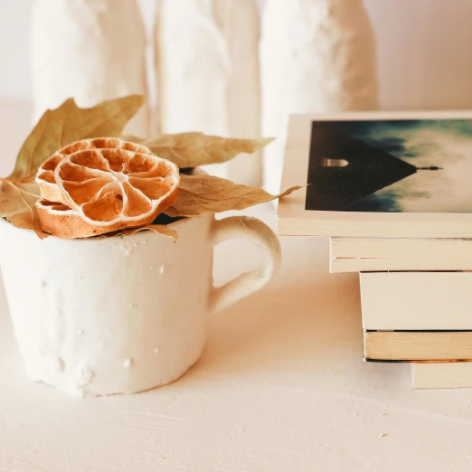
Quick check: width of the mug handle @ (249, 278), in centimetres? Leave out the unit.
3.0

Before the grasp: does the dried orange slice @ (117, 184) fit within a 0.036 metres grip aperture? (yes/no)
No

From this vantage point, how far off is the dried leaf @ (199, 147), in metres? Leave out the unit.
0.512

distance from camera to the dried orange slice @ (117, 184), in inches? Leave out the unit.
17.8

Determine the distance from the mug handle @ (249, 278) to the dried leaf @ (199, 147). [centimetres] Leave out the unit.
6.0

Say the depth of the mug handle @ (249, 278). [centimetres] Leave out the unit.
51.2

